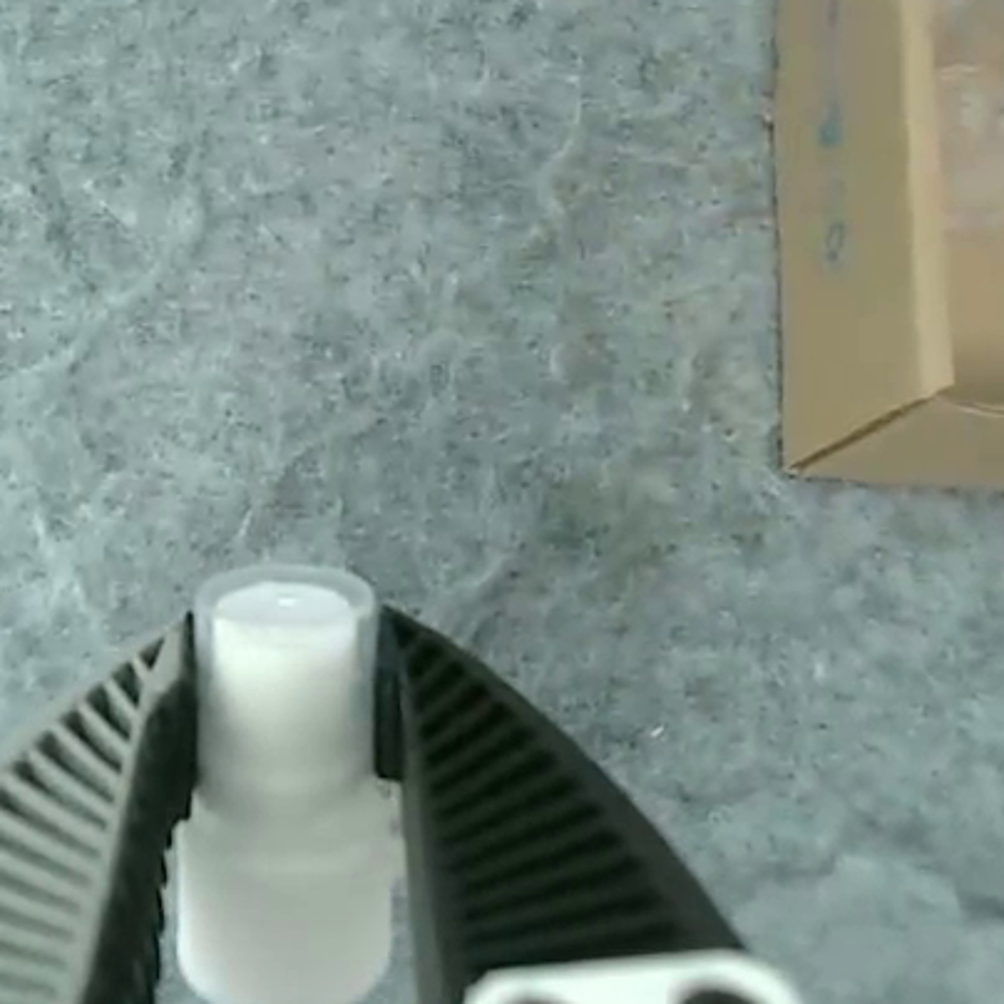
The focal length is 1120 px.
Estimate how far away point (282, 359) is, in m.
0.215
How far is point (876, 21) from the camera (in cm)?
18.6
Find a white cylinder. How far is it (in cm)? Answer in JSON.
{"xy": [284, 843], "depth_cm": 12.5}
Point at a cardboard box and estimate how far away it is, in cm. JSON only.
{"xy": [970, 359], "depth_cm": 21.8}
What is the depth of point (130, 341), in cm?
21.5
